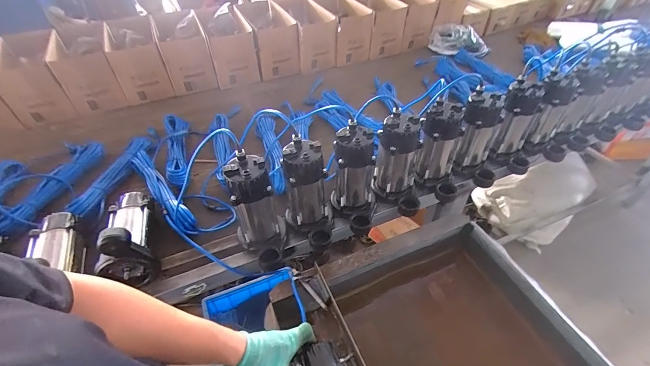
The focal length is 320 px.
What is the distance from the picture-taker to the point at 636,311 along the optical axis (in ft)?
4.578

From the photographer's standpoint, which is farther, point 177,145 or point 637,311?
point 637,311

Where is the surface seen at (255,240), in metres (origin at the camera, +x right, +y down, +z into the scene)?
(-0.165, 0.138, 0.767)

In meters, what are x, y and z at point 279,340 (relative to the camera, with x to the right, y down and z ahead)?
(-0.071, 0.246, 0.501)

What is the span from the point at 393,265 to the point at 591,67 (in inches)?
31.75

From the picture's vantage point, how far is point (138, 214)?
0.783 meters

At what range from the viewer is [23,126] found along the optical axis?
3.678ft

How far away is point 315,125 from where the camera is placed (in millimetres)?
1115

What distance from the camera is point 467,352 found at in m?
0.701

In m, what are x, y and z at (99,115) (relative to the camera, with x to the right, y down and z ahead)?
(-0.850, -0.255, 1.206)

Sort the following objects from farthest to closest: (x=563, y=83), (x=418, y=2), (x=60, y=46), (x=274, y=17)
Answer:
1. (x=274, y=17)
2. (x=418, y=2)
3. (x=60, y=46)
4. (x=563, y=83)

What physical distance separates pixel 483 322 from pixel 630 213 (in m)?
1.709

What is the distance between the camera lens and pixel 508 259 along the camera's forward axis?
0.758 m

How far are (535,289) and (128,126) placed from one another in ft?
4.541

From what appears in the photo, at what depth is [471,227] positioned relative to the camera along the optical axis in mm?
840

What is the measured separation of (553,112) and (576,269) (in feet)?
3.330

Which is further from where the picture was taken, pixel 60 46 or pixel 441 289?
pixel 60 46

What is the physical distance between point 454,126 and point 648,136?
189.5 centimetres

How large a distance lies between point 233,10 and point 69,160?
82.4cm

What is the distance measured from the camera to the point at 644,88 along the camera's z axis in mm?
1039

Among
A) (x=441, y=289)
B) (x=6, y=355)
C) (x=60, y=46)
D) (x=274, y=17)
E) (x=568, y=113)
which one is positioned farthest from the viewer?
(x=274, y=17)

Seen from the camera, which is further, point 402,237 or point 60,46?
point 60,46

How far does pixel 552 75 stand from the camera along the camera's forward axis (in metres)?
0.896
